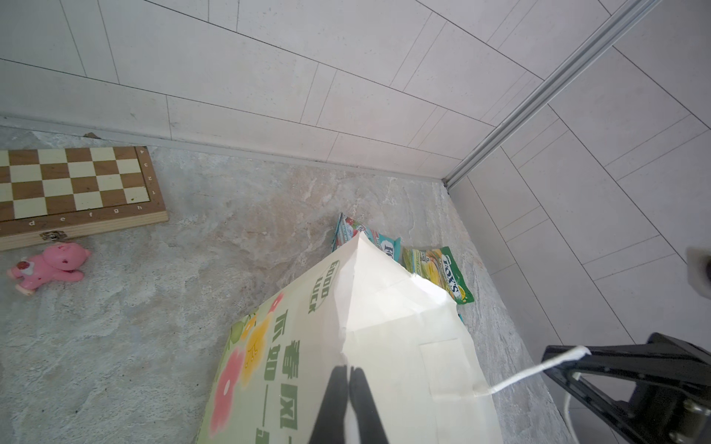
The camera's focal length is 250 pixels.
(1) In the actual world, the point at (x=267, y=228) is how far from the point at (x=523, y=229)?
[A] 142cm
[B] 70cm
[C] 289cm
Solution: [B] 70cm
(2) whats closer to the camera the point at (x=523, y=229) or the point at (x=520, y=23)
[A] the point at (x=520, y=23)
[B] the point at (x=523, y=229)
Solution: [A] the point at (x=520, y=23)
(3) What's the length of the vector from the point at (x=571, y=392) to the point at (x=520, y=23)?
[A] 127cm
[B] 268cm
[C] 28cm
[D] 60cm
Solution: [D] 60cm
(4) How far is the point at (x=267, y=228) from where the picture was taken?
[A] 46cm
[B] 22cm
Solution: [A] 46cm
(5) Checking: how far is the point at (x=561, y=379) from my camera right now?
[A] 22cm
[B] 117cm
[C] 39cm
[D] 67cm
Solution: [A] 22cm
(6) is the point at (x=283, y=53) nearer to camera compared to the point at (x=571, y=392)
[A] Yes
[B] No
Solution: [B] No
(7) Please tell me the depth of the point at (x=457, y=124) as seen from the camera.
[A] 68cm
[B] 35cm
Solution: [A] 68cm
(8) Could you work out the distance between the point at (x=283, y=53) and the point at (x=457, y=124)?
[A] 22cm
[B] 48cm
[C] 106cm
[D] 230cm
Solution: [B] 48cm
